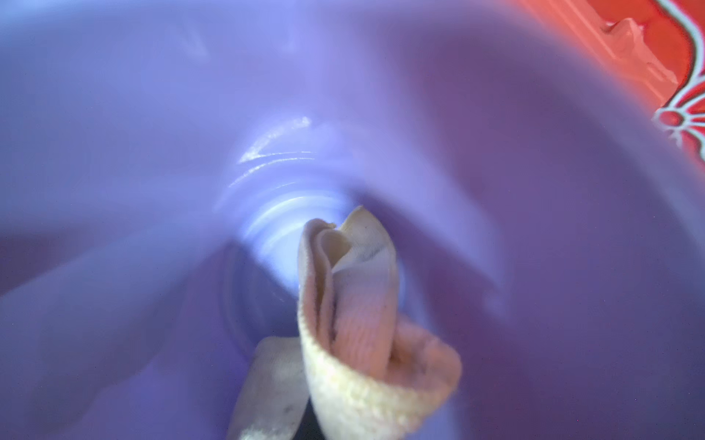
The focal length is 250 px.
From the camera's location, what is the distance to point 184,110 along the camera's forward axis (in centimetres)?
5.7

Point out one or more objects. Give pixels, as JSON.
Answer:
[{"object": "folded cloth", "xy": [354, 304]}]

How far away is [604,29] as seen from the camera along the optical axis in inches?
9.71

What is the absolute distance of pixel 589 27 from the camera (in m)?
0.244
